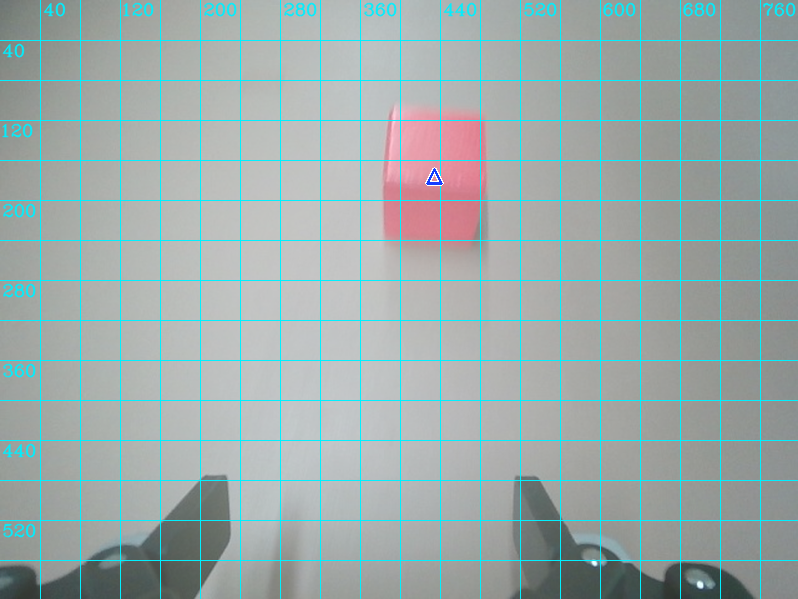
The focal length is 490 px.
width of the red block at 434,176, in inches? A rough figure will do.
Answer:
2 inches.
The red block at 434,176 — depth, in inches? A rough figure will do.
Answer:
9 inches.
